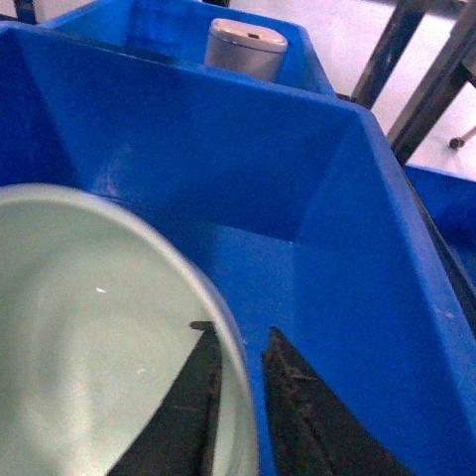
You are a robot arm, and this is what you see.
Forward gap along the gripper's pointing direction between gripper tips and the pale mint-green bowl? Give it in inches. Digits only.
1.2
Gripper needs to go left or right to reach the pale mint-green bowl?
left
